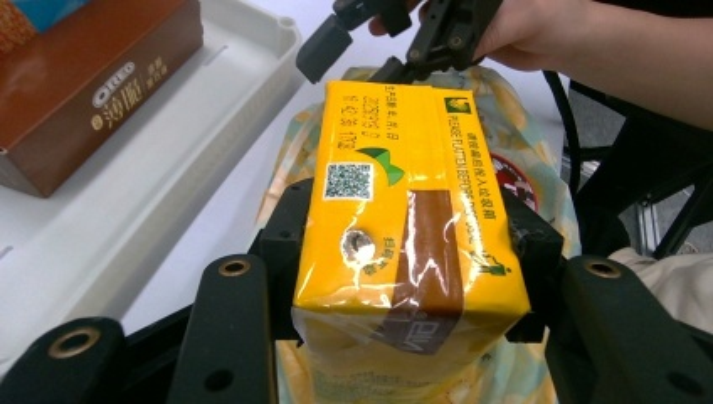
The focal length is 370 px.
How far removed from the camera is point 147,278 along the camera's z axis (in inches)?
9.09

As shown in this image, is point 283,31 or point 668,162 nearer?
point 283,31

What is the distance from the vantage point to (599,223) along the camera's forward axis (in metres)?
0.402

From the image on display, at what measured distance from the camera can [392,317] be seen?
0.220 ft

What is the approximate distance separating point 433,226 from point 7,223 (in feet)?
0.908

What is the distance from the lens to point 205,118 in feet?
0.980

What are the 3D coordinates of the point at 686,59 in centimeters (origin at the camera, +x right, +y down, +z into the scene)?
(25.5, -11.0, 28.1)

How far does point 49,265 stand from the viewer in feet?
0.721

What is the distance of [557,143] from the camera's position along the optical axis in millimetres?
387

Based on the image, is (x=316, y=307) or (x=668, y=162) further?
(x=668, y=162)

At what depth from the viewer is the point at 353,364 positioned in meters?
0.089

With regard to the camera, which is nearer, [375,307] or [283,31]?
[375,307]

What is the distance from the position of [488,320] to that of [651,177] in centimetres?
50.3

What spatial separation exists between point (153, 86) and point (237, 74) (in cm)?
7.1

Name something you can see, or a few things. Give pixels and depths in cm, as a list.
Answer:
- yellow juice carton (412,202): 7.9 cm

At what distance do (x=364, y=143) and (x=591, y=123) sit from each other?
1873 millimetres

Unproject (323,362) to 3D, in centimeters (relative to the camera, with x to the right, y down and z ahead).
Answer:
(-0.8, 3.9, 8.9)

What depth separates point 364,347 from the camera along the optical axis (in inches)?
3.13
